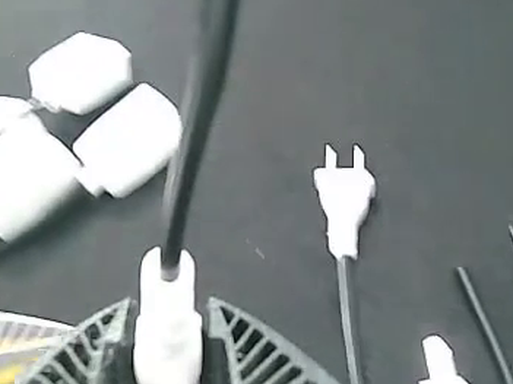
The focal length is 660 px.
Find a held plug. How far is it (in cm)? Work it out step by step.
Pixel: (168, 368)
Endpoints: (133, 352), (202, 352)
Size in pixels = 202 - 133 = 69 px
True size ≈ 1.2 cm
Depth = focal length · true size / size in pixels = 660 · 1.2 / 69 = 11.5 cm
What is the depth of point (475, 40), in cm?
34.1
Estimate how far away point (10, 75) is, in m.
0.392
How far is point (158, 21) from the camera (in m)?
0.396
